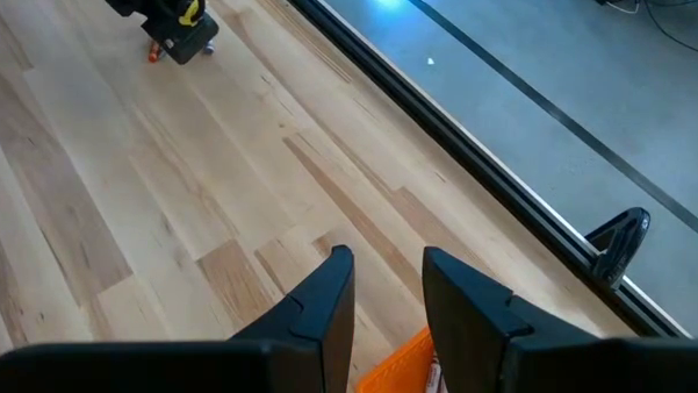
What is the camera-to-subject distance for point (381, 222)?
1.189 ft

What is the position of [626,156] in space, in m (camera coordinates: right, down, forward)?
(1.252, -0.181, 1.643)

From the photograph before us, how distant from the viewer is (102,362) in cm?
3.4

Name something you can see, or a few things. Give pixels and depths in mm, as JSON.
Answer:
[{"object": "orange basket", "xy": [404, 378], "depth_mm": 292}]

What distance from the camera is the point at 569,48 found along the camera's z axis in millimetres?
2008

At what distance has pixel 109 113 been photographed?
0.391 metres

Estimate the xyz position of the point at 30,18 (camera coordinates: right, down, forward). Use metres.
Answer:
(-0.373, -0.209, 0.447)

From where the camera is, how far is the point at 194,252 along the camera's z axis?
32.8 cm

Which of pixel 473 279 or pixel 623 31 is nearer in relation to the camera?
pixel 473 279

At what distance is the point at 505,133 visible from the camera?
1.636m

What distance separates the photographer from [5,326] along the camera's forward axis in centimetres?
28.4

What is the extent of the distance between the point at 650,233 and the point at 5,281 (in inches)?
73.58

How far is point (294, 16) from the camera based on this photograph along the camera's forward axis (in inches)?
19.77

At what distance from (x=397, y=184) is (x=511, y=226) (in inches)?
4.83

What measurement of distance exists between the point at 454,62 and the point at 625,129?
0.871 meters

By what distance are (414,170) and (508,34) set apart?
1989 mm

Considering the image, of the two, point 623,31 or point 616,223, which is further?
point 623,31

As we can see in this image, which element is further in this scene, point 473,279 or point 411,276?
point 411,276
